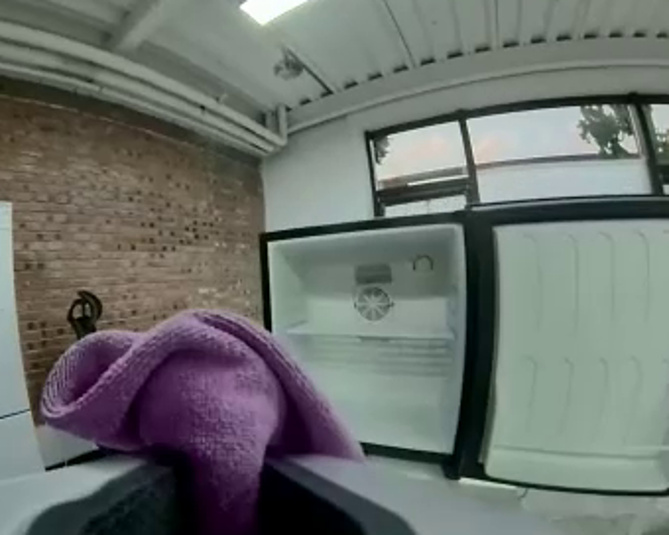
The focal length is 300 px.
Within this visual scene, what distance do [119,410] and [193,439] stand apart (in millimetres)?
28

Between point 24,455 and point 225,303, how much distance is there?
2001 mm

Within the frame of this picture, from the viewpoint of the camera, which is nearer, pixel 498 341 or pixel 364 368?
pixel 498 341

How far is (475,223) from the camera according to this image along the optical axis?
0.46 m

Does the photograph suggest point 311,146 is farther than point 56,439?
Yes

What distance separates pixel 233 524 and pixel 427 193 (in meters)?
3.02

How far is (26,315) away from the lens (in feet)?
3.25

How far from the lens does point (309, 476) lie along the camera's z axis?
0.07m

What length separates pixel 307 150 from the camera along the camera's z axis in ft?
10.00

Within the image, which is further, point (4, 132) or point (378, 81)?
point (378, 81)

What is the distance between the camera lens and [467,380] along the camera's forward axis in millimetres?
461

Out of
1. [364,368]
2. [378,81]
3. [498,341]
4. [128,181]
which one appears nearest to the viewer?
[498,341]

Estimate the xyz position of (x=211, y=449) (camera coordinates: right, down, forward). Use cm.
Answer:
(-3.1, 5.1, 6.8)

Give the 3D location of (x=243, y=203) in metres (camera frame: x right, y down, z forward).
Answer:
(-0.871, -0.652, 2.846)

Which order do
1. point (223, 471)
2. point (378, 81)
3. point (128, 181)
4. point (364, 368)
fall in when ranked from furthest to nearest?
1. point (378, 81)
2. point (128, 181)
3. point (364, 368)
4. point (223, 471)

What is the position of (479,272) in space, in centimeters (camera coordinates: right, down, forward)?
(21.5, 0.4, 45.8)

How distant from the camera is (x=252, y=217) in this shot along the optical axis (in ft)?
9.78

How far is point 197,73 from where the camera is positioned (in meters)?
2.02

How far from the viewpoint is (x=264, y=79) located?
2.36 m

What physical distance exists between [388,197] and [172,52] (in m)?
2.22

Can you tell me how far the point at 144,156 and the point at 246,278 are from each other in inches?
58.39

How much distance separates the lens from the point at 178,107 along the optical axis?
1829mm

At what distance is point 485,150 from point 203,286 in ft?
8.86
